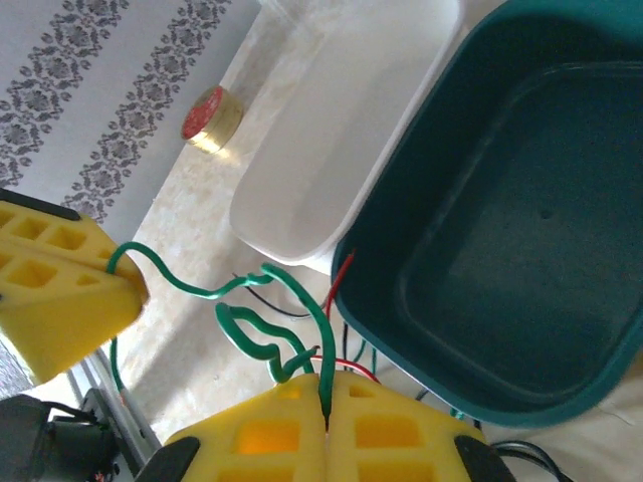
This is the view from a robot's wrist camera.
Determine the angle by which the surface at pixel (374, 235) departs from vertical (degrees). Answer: 5 degrees
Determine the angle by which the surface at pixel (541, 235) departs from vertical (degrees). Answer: 90 degrees
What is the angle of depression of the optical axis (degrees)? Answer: 42 degrees
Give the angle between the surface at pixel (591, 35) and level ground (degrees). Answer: 90 degrees
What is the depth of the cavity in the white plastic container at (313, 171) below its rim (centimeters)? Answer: 6.9 cm
